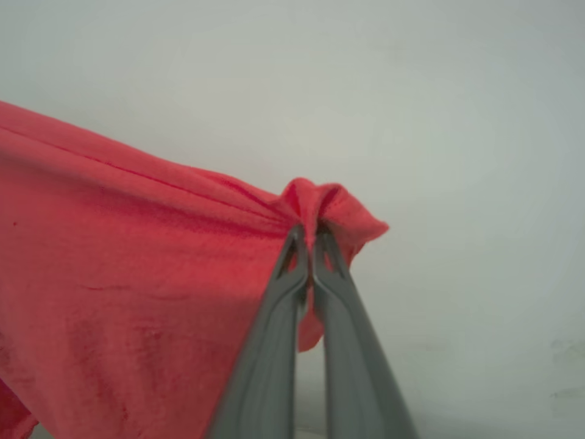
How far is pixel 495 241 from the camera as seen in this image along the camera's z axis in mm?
314

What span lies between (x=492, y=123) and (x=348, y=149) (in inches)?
5.59

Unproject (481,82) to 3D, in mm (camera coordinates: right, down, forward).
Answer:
(189, -138, 284)

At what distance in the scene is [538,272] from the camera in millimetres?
316

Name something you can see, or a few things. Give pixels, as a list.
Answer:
- garment [102, 244]

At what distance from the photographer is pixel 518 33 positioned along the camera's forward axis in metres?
0.277

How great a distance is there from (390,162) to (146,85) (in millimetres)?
282

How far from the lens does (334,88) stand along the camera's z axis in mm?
303

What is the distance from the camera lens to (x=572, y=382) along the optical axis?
36.2 cm

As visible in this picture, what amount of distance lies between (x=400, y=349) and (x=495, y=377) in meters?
0.135

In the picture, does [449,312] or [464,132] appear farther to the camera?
[449,312]

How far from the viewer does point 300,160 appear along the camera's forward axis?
1.073 feet

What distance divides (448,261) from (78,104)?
0.476 meters

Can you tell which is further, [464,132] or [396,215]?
[396,215]

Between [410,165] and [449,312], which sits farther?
[449,312]

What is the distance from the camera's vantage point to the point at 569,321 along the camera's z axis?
33.0 cm

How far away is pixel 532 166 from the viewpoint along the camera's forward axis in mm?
278

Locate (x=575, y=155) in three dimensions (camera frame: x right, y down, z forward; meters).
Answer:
(0.274, -0.062, 0.266)
